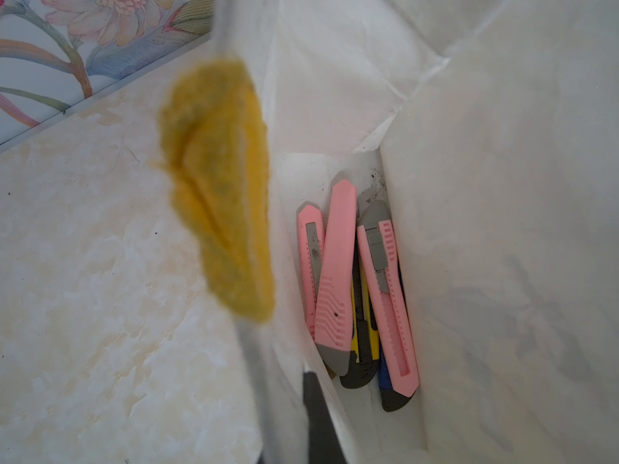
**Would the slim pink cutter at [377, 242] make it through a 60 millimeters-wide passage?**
Yes.

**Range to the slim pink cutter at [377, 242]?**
249 millimeters.

